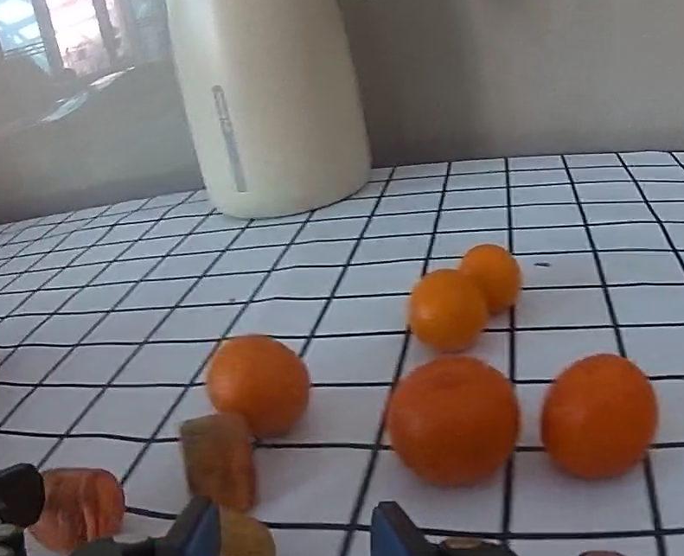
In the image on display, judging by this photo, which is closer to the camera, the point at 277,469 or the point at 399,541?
the point at 399,541

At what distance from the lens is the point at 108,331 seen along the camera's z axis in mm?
356

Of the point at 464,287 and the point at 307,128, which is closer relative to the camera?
the point at 464,287

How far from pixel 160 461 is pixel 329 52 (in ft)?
1.07

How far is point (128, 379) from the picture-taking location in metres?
0.30

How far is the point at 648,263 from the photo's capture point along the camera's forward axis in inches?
12.53

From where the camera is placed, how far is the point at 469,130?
55.7cm

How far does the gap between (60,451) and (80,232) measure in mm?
350

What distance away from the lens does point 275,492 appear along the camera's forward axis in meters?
0.21

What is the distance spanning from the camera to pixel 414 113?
0.56m

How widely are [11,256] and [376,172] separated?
34.1 centimetres

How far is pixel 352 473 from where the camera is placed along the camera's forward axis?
215mm

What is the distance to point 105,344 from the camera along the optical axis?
0.34 meters

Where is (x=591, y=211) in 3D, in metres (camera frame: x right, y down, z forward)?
(0.161, -0.046, 0.395)

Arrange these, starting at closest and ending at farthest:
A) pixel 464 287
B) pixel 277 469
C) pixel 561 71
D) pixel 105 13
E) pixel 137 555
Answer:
pixel 137 555 < pixel 277 469 < pixel 464 287 < pixel 561 71 < pixel 105 13

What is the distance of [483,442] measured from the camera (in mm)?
187

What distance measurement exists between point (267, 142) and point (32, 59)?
1.178ft

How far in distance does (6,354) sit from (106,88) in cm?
36.2

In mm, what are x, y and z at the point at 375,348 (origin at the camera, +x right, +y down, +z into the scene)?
(15, 32, 290)

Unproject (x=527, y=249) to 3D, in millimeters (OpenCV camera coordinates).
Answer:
(106, -18, 358)

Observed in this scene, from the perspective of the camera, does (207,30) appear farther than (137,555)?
Yes

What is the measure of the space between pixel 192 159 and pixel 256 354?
0.44m

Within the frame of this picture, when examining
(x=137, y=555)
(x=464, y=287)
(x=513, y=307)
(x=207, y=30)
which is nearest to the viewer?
(x=137, y=555)
